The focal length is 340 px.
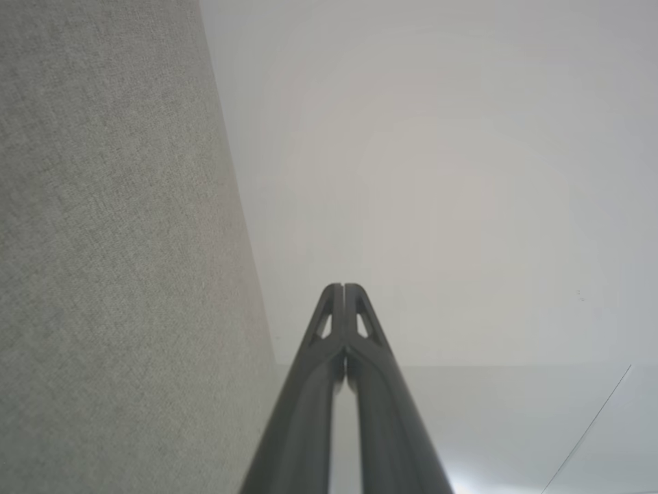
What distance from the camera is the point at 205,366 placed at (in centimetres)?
29.5

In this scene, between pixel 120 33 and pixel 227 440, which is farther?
pixel 227 440

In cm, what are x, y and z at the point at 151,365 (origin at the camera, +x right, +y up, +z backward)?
(-11.3, -7.5, -22.2)

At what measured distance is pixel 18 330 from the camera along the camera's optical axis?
0.452 ft

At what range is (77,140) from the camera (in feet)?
0.54

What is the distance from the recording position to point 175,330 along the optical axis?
24.9 centimetres

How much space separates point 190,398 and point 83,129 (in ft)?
0.67

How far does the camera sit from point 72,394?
164 mm

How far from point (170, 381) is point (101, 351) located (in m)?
0.07

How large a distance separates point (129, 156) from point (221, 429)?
0.854 ft

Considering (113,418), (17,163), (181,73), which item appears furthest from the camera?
(181,73)

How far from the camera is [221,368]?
13.07 inches

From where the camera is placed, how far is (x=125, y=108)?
0.648 ft

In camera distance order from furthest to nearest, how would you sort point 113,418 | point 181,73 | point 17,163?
point 181,73 → point 113,418 → point 17,163

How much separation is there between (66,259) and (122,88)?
10.4 centimetres

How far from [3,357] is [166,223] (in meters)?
0.12

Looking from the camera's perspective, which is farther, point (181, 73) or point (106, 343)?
point (181, 73)

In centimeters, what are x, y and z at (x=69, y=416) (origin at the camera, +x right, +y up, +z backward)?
(-12.2, -8.0, -16.2)

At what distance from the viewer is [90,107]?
172 mm

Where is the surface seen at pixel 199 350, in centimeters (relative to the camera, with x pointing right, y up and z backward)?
(-10.6, -8.5, -28.5)

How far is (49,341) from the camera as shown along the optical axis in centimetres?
15.1

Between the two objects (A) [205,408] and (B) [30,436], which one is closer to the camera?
(B) [30,436]

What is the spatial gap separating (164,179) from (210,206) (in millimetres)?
74
